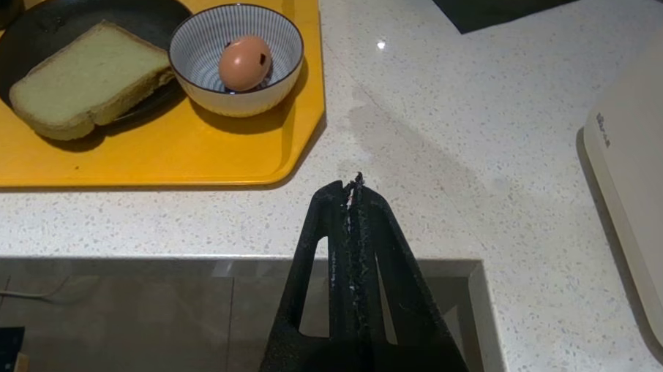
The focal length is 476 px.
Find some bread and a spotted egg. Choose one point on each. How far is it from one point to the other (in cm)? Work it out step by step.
Bread: pixel (87, 78), depth ≈ 42.6 cm
Spotted egg: pixel (244, 62), depth ≈ 41.3 cm
Gap in the image plane ≈ 14.4 cm
Depth gap = 42.6 − 41.3 = 1.3 cm
Total distance = √(gap in the image plane² + depth gap²) = √(14.4² + 1.3²) = 14.5 cm
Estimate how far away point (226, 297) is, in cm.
126.6
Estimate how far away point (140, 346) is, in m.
1.20
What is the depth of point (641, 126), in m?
0.35
